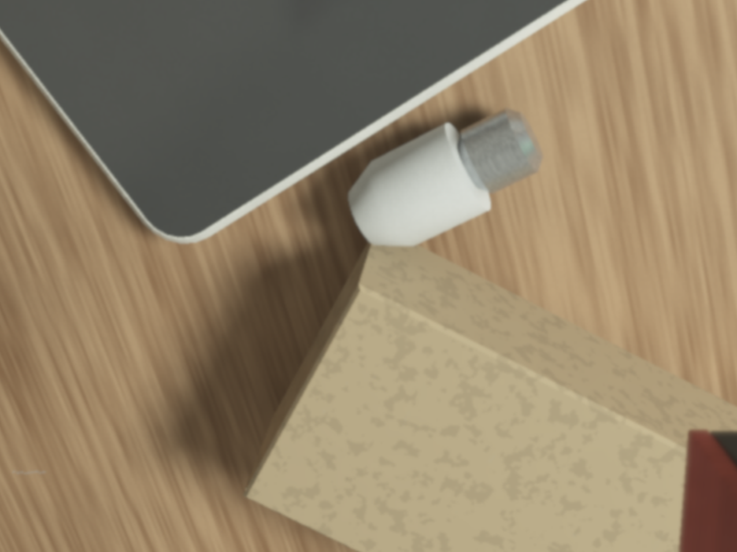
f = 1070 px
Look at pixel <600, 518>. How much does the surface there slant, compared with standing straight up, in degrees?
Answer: 90
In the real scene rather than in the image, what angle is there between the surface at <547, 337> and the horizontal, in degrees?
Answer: 90
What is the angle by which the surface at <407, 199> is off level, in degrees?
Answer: 12
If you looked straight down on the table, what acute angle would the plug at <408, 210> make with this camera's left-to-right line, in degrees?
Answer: 30
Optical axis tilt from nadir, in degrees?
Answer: 25
